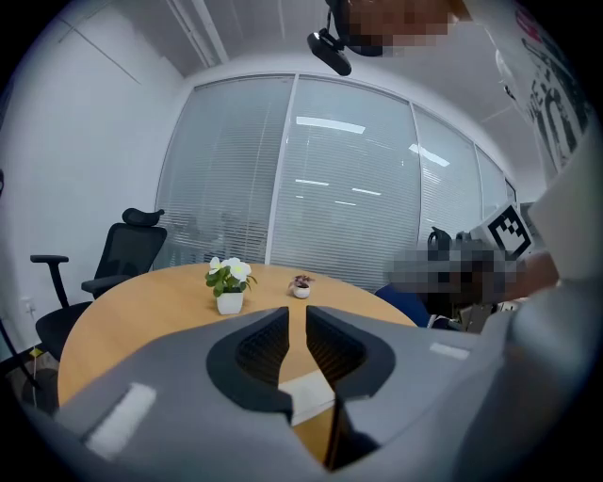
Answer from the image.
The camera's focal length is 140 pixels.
**what depth is pixel (209, 280) at
Report lengths in centimetres. Roughly is fine. Write numbers in words.**
thirty centimetres

**between pixel (300, 261) and pixel (173, 308) which is further from camera**
pixel (300, 261)

**Distance of pixel (389, 254) from camera < 57 centimetres? Yes or no?**
no

**Tell me how far into the scene pixel (321, 319) sits, measured from the camera. Report lengths in centimetres. Roughly is fine. Write numbers in words.**
nine centimetres

**How far back from the lens is pixel (171, 274) in centimetres? Roughly is fine. Write numbers in words.**
forty-seven centimetres

